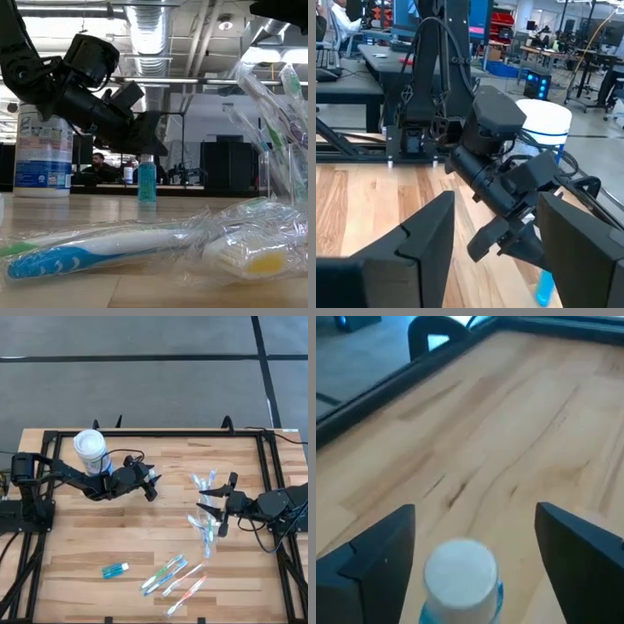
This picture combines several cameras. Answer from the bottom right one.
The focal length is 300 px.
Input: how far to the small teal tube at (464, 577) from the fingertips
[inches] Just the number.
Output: 1.1
